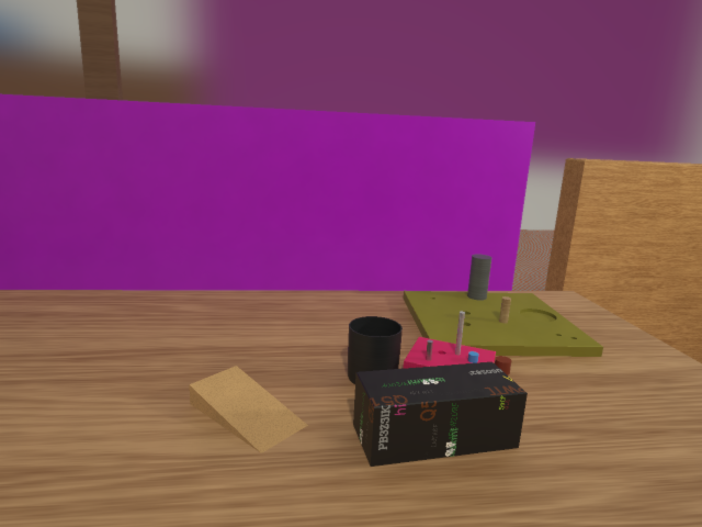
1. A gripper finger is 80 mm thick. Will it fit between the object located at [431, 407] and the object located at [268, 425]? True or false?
false
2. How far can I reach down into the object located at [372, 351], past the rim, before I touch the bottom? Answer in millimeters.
48
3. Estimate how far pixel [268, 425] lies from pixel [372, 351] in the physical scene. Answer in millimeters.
115
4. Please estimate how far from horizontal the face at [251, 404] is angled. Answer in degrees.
11
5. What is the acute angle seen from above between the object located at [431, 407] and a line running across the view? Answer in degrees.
14
